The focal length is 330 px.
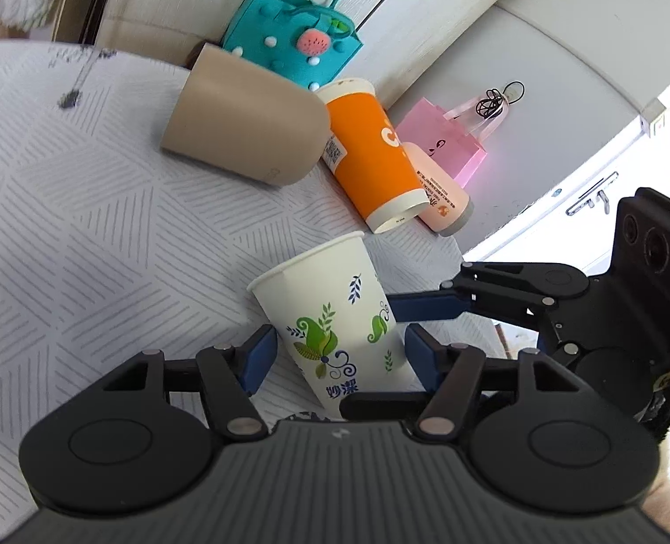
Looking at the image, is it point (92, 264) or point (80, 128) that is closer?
point (92, 264)

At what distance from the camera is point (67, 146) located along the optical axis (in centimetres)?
14.0

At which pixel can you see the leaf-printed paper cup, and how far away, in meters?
(334, 317), 0.139 meters

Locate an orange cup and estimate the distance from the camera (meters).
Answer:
[370, 155], 0.262 meters

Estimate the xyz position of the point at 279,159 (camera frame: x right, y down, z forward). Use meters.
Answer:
(-0.036, -0.073, 0.203)

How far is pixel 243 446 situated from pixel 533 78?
42.93 inches

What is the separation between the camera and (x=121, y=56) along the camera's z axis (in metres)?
0.20

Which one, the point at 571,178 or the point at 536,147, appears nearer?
the point at 571,178

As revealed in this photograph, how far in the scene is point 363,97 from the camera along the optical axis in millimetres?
267

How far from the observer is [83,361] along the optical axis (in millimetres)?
107

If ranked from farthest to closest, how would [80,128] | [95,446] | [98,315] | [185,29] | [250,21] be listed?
[185,29] > [250,21] > [80,128] > [98,315] > [95,446]

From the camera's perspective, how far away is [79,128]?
0.15m

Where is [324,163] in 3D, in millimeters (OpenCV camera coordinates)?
(-10, -105, 306)

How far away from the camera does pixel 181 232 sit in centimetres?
17.3

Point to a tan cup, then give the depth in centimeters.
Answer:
(246, 137), 18.3 centimeters

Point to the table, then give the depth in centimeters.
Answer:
[92, 246], 13.3 centimeters

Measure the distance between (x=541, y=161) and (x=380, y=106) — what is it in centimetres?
69.7

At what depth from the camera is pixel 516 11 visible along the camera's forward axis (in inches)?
28.67

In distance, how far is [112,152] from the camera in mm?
162

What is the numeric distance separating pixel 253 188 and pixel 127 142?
0.10 meters

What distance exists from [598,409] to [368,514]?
0.184 ft

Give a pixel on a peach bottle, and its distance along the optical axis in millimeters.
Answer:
(440, 199), 342 millimeters
